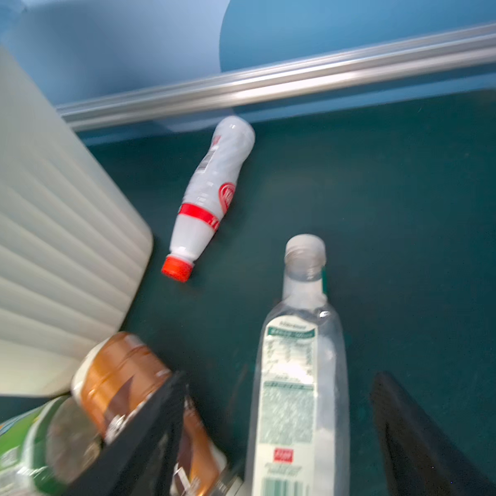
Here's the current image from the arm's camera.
Estimate how far from the lens the red cap at (177, 267) is. In mm, please. A rough figure will do. Return JSON.
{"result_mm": 301}
how wide would u say the white bottle at (212, 183) is
In mm, please. A rough figure will do. Return JSON.
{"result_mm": 52}
How much length does the white bottle at (212, 183) have (mm)? A rough figure will do. Return JSON.
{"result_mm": 206}
